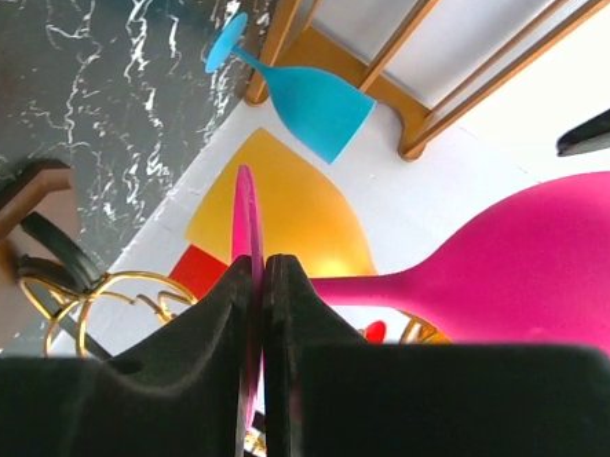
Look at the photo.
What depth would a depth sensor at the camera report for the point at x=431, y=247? ~0.915 m.
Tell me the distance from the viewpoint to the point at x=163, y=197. ~0.796 m.
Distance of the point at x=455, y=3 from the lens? ~0.731 m.
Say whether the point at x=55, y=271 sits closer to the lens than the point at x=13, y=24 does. No.
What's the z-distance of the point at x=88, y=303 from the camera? ~0.292 m.
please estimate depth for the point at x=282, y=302 ~0.101 m.
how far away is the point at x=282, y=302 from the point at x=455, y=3 ~0.738 m.
